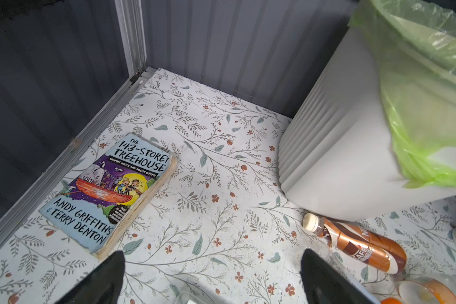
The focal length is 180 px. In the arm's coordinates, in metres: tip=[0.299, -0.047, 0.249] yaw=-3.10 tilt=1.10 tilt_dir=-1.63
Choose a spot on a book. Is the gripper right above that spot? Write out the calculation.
Book: at (99, 204)
Where the gripper would land: (181, 284)
Gap right in the picture ≈ -0.147 m
Gap up in the picture ≈ 0.104 m
Picture right, in the arm's axes = (cos(yaw), sin(yaw)) = (cos(-3.10), sin(-3.10)) = (-0.999, -0.042)
Picture up, in the arm's axes = (-sin(yaw), cos(yaw)) = (0.042, -0.999)
Move = gap right × picture right + gap up × picture up = -0.147 × (-0.999, -0.042) + 0.104 × (0.042, -0.999) = (0.151, -0.098) m
Goal = tip + move = (0.299, -0.047) + (0.151, -0.098) = (0.450, -0.145) m
Length of the move = √(0.151² + (-0.098)²) = 0.180 m
Lined up (within 0.02 m)? 0.180 ≥ 0.02, so no
